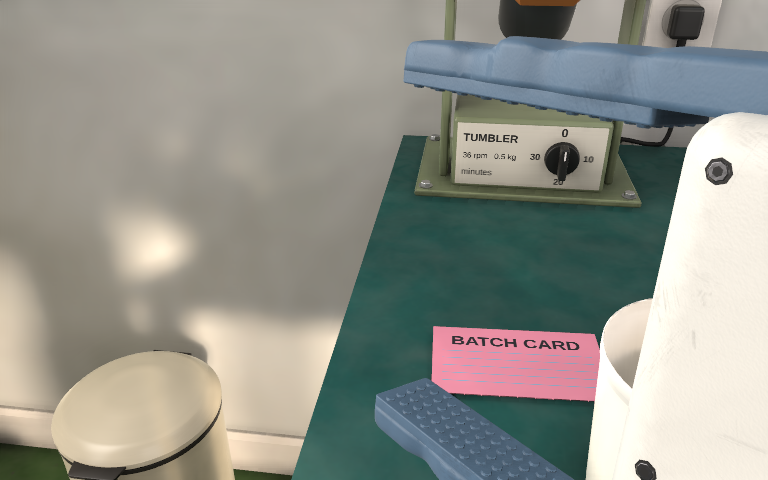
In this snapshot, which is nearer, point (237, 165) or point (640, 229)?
point (640, 229)

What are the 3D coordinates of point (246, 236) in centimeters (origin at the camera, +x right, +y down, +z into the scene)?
(-22.8, -0.6, 106.9)

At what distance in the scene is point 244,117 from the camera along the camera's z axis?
96.6 cm

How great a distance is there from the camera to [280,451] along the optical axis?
1.29 m

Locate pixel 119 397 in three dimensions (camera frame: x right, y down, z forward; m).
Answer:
(-0.398, 0.237, 0.967)

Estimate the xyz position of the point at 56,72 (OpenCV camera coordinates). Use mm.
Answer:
(-495, -253, 973)

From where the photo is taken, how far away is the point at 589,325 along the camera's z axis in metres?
0.52

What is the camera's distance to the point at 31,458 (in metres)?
1.36

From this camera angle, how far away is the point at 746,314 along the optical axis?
10.0 cm

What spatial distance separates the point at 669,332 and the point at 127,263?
113.6 centimetres

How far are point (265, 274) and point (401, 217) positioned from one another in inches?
18.68

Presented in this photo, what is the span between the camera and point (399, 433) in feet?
0.65

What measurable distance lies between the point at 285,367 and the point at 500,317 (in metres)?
0.74

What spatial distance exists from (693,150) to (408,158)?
2.417ft

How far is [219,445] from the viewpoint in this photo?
1019mm

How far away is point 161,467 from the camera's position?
3.025ft

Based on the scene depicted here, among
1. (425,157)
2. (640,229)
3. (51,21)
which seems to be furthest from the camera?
(51,21)

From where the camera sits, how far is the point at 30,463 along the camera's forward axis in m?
1.35

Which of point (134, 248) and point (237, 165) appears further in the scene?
point (134, 248)

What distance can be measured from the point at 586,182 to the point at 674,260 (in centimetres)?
63.4

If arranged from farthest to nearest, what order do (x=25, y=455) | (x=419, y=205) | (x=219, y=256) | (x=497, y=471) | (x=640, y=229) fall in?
1. (x=25, y=455)
2. (x=219, y=256)
3. (x=419, y=205)
4. (x=640, y=229)
5. (x=497, y=471)

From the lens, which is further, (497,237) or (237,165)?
(237,165)

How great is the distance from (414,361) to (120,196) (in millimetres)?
758
